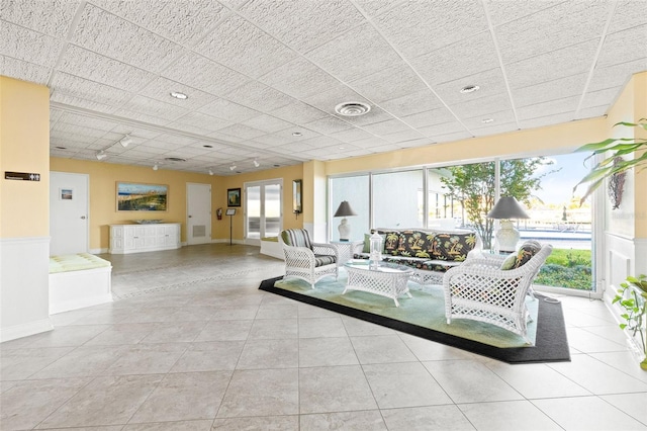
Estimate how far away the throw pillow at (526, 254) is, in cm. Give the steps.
Endpoints: (514, 267), (540, 243)
Real size ≈ 35.6 cm
Size in the image = √((540 - 514)² + (267 - 243)²) = 35 px
Focal length ≈ 290 px
Depth = focal length × real size / size in the image = 290 × 35.6 / 35 = 295.0 cm
